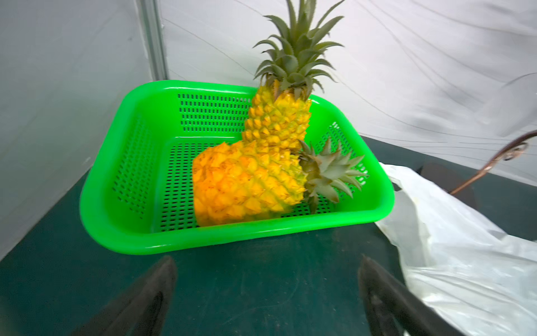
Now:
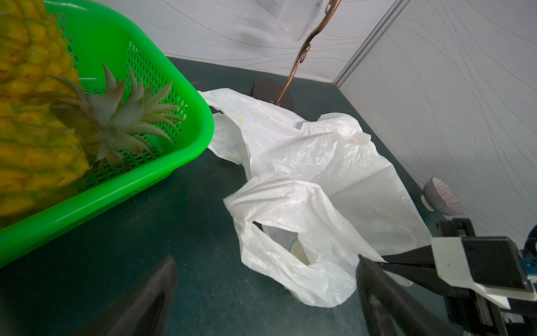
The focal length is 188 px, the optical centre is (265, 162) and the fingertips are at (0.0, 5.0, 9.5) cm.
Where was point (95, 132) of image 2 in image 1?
[315, 178]
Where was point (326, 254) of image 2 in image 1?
out of view
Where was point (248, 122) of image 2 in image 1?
[422, 204]
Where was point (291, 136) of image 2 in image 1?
[479, 242]
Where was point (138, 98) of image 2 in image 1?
[343, 163]
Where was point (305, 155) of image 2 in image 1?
[509, 278]
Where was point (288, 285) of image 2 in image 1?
out of view
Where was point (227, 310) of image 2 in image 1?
out of view
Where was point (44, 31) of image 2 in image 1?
[308, 117]
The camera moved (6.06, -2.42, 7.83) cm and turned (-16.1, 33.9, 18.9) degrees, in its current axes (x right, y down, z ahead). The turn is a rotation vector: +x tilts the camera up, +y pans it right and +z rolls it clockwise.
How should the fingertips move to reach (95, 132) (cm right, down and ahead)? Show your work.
In image 1: (315, 178)
Lens distortion: small
With the camera's turn undone = (315, 178) rotated by (16.1, -33.9, -18.9) degrees = (195, 125)
Parallax in x = 195 − 95 = 100 px
Pixels from centre = 195 − 265 = -70 px
Depth = (focal length × move right − pixels from centre × move ahead) ÷ parallax = (188 × 6.06 − (-70) × 7.83) ÷ 100 = (1139.28 − (-548.1)) ÷ 100 = 1687.38 ÷ 100 = 16.9 cm
Right of the camera ≈ -15.2 cm
Down from the camera ≈ -2.5 cm
Offset = (right, down, depth) − fingertips = (-15.2, -2.5, 16.9) − (0.0, 5.0, 9.5) = (-15.2, -7.5, 7.4) cm
If I closed now, would that point be between the fingertips? no
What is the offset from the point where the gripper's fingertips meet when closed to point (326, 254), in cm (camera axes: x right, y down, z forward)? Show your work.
In image 1: out of view, so can't triangulate
Depth by eye ≈ 20.5 cm
Right of the camera ≈ 6.6 cm
Down from the camera ≈ 9.4 cm
Offset = (right, down, depth) − fingertips = (6.6, 9.4, 20.5) − (0.0, 5.0, 9.5) = (6.6, 4.4, 11.0) cm
If I closed now, would that point be between the fingertips? no
